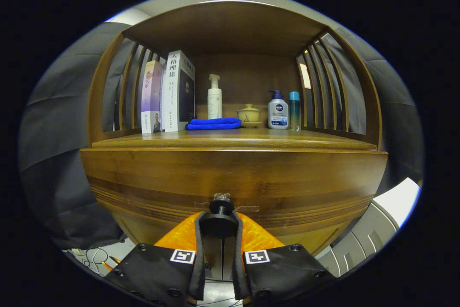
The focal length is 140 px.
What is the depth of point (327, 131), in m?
0.294
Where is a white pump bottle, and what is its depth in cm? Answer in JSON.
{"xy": [214, 92], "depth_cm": 36.6}
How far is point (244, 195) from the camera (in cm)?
16.1
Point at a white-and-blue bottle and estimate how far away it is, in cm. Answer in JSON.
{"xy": [278, 107], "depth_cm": 36.3}
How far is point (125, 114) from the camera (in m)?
0.283
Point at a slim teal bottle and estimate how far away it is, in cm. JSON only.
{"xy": [293, 95], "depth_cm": 34.8}
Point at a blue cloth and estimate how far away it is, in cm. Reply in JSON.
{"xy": [229, 123], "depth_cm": 34.4}
